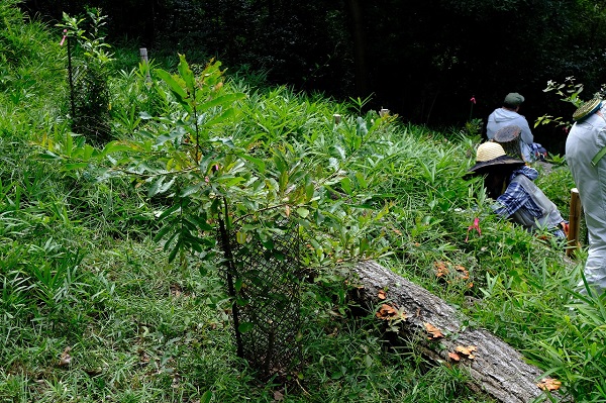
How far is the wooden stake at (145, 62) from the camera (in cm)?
702.7
